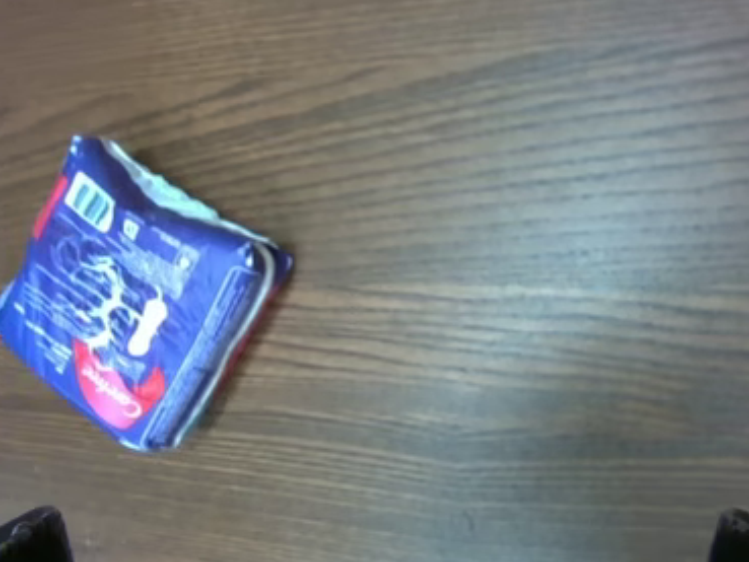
**Question:** Counting pixel rows from the top of the image, which of the purple pack or the barcode has the lower row index?
**Answer:** The barcode

**Question:** Suppose you tipped the photo onto its side so its top edge faced right. Which of the purple pack or the barcode would sit nearer the left edge?
**Answer:** The purple pack

**Question:** To set a sponge in the same half of the image as the purple pack, should the robot put it in the right or left half?
**Answer:** Left

**Question:** Laying a cloth over one half of the frame, left or right, which half leaves the barcode covered?
**Answer:** Left

